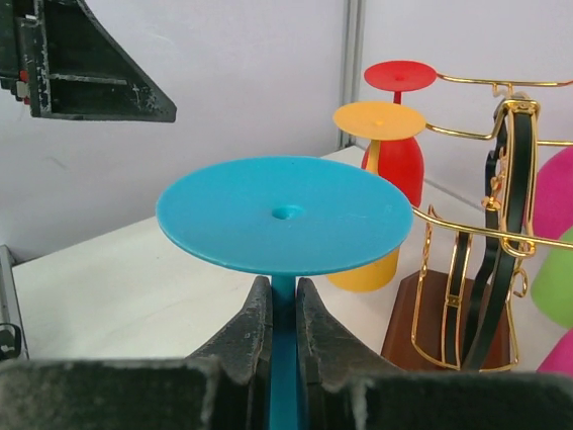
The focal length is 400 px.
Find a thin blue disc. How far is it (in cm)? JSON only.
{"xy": [278, 216], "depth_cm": 12.1}
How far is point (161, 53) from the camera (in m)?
0.637
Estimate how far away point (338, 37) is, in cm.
81.2
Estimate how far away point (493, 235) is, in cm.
23.1
